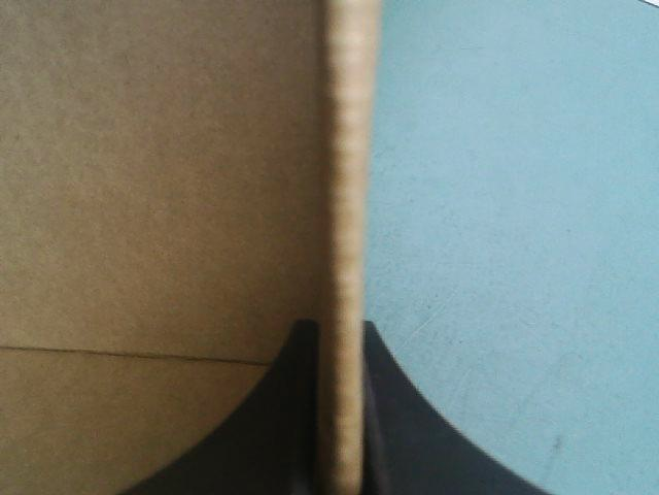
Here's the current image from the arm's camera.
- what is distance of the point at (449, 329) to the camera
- 35.6 centimetres
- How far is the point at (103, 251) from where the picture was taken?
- 17.4 centimetres
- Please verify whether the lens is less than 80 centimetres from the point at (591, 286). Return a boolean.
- True
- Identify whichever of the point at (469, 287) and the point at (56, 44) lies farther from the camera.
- The point at (469, 287)
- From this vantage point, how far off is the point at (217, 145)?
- 16.3 centimetres
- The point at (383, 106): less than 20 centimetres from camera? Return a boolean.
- False
